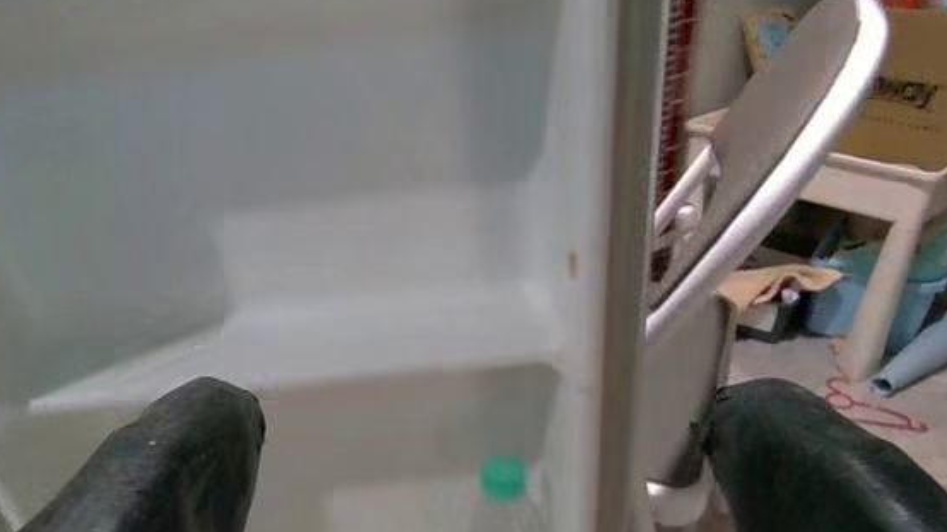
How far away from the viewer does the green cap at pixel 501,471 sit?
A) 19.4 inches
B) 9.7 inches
A
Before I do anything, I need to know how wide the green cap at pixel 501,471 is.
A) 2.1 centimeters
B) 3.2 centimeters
B
